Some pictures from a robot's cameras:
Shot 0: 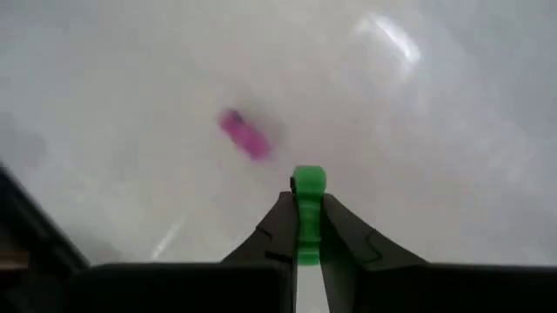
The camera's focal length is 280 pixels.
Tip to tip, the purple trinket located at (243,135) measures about 3.6 centimeters.
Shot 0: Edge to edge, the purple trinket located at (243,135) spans 1.6 centimeters.
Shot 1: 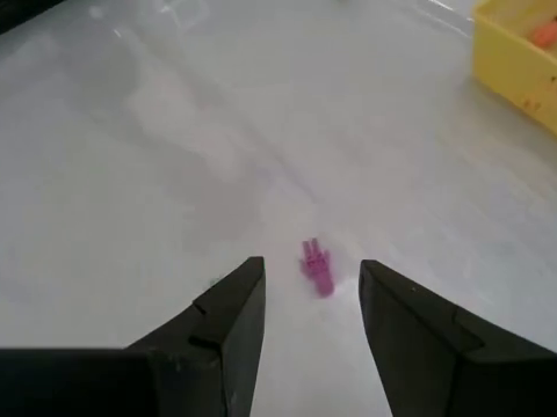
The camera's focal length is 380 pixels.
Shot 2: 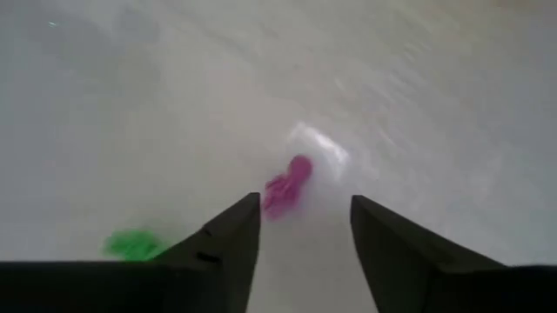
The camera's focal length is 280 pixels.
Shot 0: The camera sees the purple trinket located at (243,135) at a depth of 16.3 centimeters.
